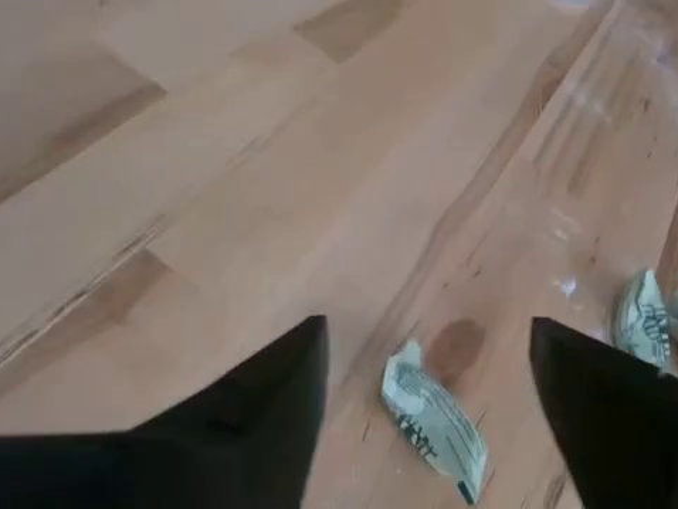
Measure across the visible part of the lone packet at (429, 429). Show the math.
Actual size ~ 2.0 cm
Opposite edges: (410, 443), (461, 408)
Apparent size = sqrt((461 - 410)**2 + (443 - 408)**2) = 62 px
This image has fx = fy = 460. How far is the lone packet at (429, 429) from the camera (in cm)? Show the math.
Distance from the camera = focal length * actual size / apparent size = 460 * 2.0 / 62 = 14.8 cm
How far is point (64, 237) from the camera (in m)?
0.151
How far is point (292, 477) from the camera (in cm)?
8.1
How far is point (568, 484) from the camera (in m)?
0.161
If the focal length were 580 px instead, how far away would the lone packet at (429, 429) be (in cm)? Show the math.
Distance from the camera = focal length * actual size / apparent size = 580 * 2.0 / 62 = 18.7 cm
